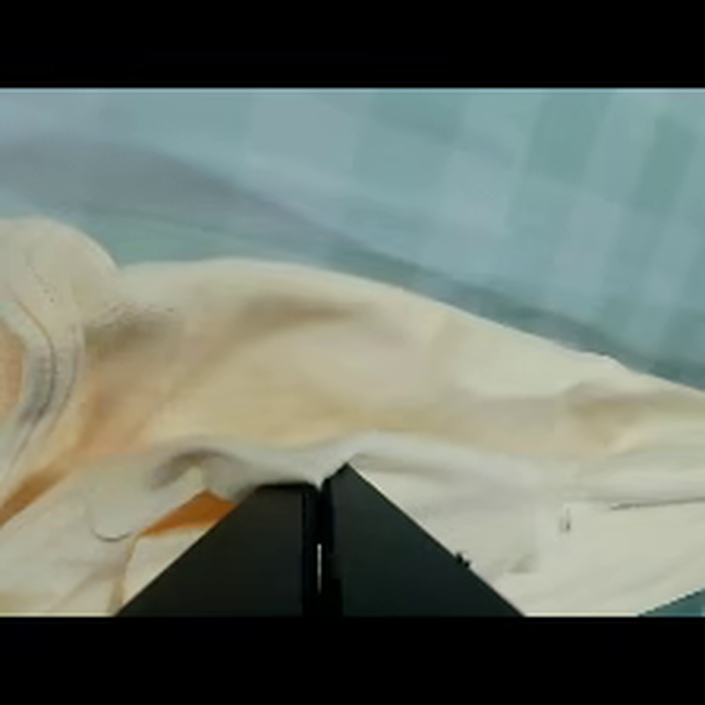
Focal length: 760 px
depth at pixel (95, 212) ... 18.3 cm.
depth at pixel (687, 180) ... 35.1 cm.
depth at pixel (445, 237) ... 26.1 cm.
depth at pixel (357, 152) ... 22.5 cm.
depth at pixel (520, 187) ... 27.8 cm.
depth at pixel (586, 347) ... 34.6 cm.
